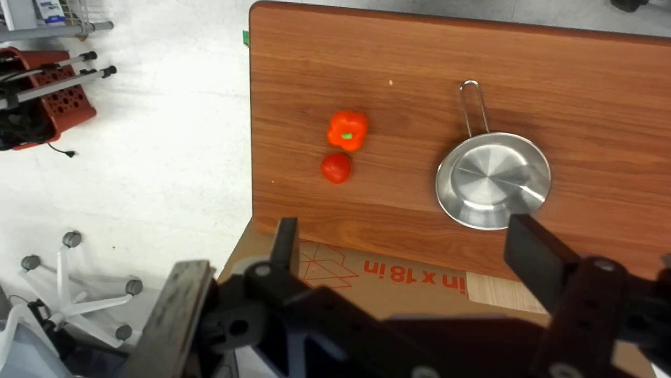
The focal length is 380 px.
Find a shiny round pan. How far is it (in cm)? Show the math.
Pixel: (490, 178)
Edge pixels: (439, 203), (513, 134)
Span in the image = sqrt((513 - 439)**2 + (203 - 134)**2) = 101 px
Physical span ~ 12.3 cm
Distance = focal length * physical span / span in the image = 380 * 12.3 / 101 = 46.3 cm
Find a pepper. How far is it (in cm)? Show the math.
Pixel: (348, 128)
Edge pixels: (342, 149), (352, 110)
Span in the image = sqrt((352 - 342)**2 + (149 - 110)**2) = 40 px
Physical span ~ 4.8 cm
Distance = focal length * physical span / span in the image = 380 * 4.8 / 40 = 45.6 cm
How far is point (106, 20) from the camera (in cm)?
128.6
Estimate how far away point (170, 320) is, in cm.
9.2
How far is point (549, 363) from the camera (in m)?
0.072
